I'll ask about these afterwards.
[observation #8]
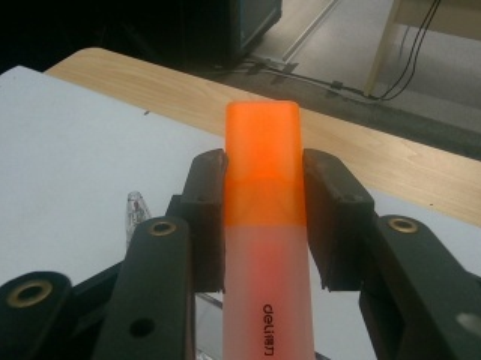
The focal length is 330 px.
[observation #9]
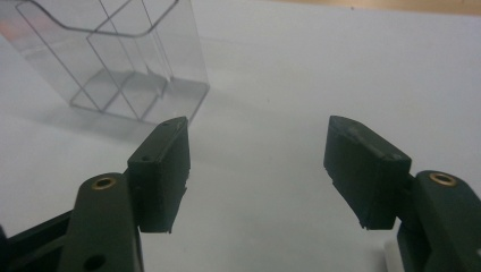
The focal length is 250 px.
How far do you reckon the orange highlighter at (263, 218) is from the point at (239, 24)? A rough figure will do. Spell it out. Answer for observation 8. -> One hundred forty-eight centimetres.
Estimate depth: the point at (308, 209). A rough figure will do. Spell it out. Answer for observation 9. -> Sixteen centimetres.
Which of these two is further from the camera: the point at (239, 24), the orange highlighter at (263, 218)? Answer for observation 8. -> The point at (239, 24).
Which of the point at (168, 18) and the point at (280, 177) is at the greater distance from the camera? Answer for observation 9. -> The point at (280, 177).
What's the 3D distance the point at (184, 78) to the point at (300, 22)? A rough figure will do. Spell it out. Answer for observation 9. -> Seventeen centimetres.
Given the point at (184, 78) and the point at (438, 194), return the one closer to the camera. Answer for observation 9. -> The point at (438, 194).
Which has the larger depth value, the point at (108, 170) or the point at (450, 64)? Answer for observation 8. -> The point at (450, 64).
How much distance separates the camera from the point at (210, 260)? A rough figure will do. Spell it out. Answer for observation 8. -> Seven centimetres.
